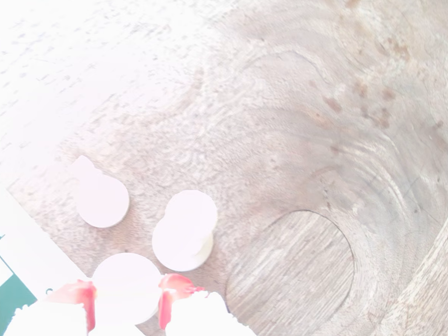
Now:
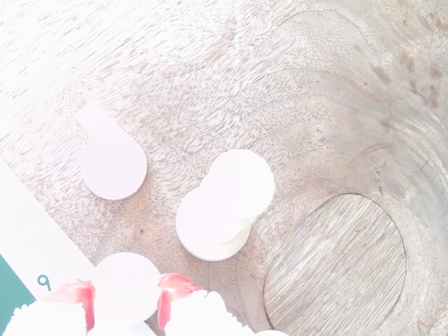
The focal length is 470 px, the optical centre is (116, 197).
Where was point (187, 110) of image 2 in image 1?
[161, 152]
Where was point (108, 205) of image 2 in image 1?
[99, 232]
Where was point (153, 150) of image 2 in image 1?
[134, 187]
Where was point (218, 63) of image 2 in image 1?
[187, 111]
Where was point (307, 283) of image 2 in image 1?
[264, 286]
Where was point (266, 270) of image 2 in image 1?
[227, 277]
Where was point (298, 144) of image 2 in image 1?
[254, 173]
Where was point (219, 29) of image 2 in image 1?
[189, 80]
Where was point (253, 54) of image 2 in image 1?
[217, 99]
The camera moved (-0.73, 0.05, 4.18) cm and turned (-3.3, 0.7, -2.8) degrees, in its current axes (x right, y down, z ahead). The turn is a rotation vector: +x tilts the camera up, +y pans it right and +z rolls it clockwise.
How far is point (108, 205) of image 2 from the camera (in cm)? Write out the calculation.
Same point in image 1: (99, 232)
Lens distortion: small
Corrected for the turn = (99, 232) rotated by (3.3, -0.7, 2.8) degrees = (92, 204)
Disparity in x = 92 - 108 = -16 px
Pixels from centre = 92 - 116 = -24 px
Depth = (focal length · move right - pixels from centre · move ahead) / disparity = (470 · (-0.73) - (-24) · 4.18) / (-16) = (-343.1 - (-100.32)) / (-16) = -242.78 / (-16) = 15.2 cm
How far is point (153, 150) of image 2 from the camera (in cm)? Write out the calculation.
Same point in image 1: (134, 187)
Lens distortion: small
Corrected for the turn = (134, 187) rotated by (3.3, -0.7, 2.8) degrees = (129, 161)
Disparity in x = 129 - 153 = -24 px
Pixels from centre = 129 - 116 = 13 px
Depth = (focal length · move right - pixels from centre · move ahead) / disparity = (470 · (-0.73) - 13 · 4.18) / (-24) = (-343.1 - 54.34) / (-24) = -397.44 / (-24) = 16.6 cm
